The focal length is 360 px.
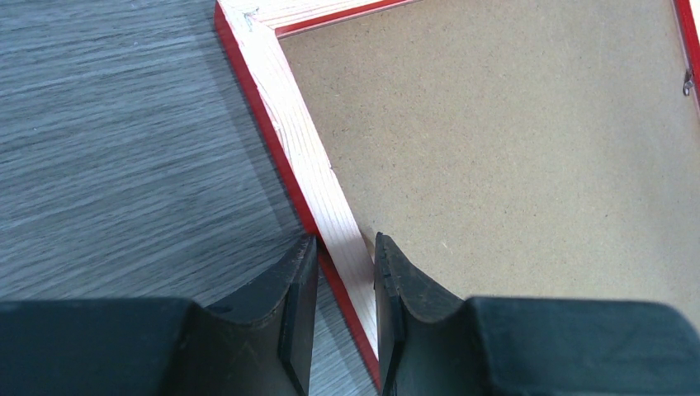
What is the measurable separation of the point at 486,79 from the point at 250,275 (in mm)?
150

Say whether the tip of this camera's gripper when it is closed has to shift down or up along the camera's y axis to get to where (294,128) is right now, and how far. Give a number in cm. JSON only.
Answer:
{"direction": "up", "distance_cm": 4.6}

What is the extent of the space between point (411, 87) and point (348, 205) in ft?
0.207

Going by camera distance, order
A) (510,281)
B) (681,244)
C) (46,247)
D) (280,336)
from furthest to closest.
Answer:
1. (681,244)
2. (510,281)
3. (46,247)
4. (280,336)

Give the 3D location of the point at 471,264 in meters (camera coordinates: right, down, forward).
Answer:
(0.061, 0.032, 0.177)

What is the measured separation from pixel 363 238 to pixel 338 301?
29 millimetres

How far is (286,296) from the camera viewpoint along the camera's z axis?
83 millimetres

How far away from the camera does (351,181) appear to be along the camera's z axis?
15.2cm

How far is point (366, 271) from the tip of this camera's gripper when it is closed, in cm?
1.5

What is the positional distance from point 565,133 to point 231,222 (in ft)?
0.626

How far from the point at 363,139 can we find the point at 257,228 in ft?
0.193

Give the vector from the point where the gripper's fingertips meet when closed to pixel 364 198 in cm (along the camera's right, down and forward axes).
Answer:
(0.9, -1.9, 0.5)

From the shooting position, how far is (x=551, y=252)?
7.88 inches

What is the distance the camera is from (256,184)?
0.145 meters

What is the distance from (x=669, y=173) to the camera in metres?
0.251

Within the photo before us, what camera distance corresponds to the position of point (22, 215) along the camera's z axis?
11.5cm

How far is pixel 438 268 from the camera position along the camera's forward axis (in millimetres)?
169

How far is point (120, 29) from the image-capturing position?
127mm

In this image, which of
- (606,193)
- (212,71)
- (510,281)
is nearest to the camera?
(212,71)

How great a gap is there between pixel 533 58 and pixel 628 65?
0.300 feet

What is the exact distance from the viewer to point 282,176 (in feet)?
0.481

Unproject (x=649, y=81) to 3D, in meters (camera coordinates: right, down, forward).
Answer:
(0.207, -0.083, 0.244)

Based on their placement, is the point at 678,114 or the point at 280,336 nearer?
the point at 280,336

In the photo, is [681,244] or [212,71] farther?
[681,244]

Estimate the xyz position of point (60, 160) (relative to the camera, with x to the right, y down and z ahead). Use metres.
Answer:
(-0.098, -0.014, 0.119)

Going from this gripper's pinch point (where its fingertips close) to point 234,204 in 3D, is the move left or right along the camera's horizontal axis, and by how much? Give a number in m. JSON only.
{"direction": "left", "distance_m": 0.043}

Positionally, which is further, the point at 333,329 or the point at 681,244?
the point at 681,244
